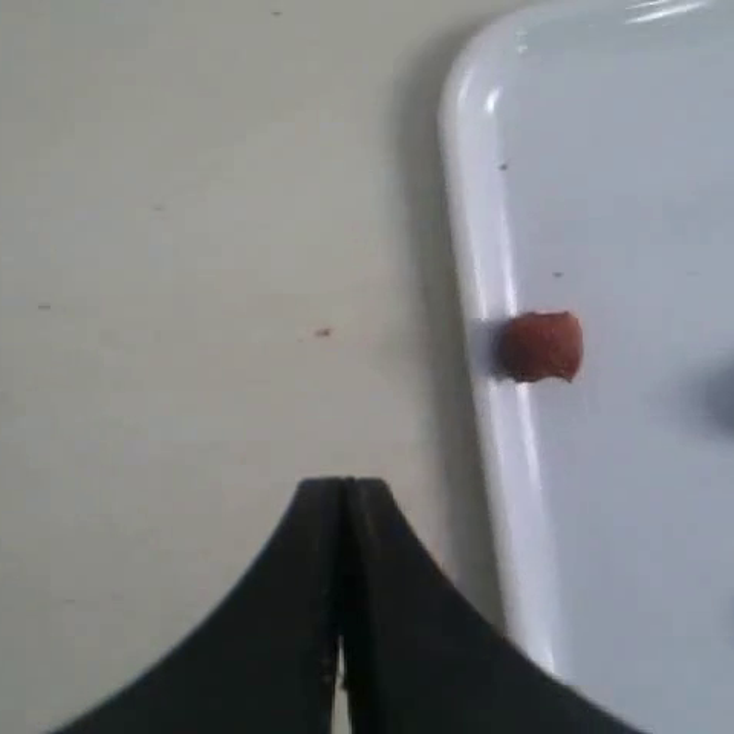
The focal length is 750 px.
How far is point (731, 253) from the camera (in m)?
0.241
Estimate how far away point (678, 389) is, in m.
0.244
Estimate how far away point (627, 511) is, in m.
0.248
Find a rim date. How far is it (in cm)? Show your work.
Pixel: (539, 346)
Edge pixels: (492, 349), (583, 345)
Size in the image = sqrt((583 - 492)**2 + (349 - 345)**2) = 91 px
Physical size ~ 2.9 cm
Distance from the camera = focal length * physical size / size in the image = 750 * 2.9 / 91 = 23.9 cm
